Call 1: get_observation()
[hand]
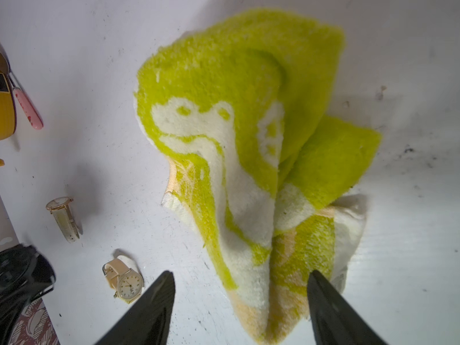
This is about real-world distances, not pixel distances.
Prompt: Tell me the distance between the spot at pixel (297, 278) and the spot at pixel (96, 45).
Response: 300 mm

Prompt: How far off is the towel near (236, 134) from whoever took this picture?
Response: 86 mm

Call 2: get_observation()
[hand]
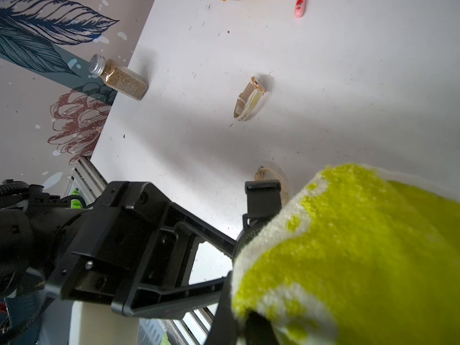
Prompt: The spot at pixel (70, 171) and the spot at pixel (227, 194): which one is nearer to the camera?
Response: The spot at pixel (227, 194)

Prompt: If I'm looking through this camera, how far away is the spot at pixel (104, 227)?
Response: 114 mm

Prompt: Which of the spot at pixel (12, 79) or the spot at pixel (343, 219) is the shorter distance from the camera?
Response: The spot at pixel (343, 219)

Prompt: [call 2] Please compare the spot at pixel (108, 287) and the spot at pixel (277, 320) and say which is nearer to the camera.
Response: The spot at pixel (277, 320)

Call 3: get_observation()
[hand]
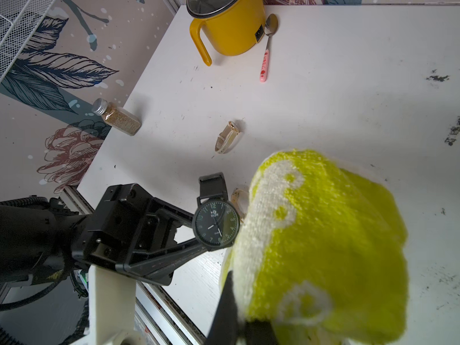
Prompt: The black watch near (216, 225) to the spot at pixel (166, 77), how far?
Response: 597 mm

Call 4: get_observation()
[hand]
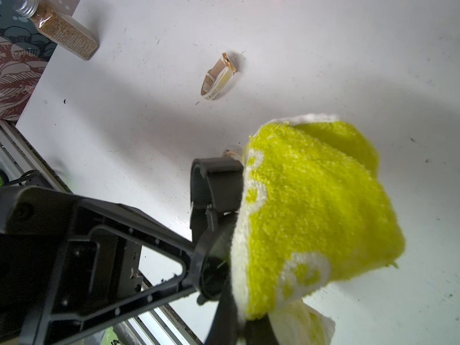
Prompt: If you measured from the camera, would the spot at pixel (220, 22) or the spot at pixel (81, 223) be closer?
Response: The spot at pixel (81, 223)

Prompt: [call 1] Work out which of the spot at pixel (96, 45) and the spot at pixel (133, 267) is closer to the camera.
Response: The spot at pixel (96, 45)

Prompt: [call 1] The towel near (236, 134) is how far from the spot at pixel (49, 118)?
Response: 396 mm

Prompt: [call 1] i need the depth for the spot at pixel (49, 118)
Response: 335 mm

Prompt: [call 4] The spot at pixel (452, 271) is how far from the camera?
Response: 207 mm

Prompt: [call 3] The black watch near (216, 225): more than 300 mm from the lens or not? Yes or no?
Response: No

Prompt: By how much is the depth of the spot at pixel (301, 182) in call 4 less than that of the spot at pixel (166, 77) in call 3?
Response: 548 mm

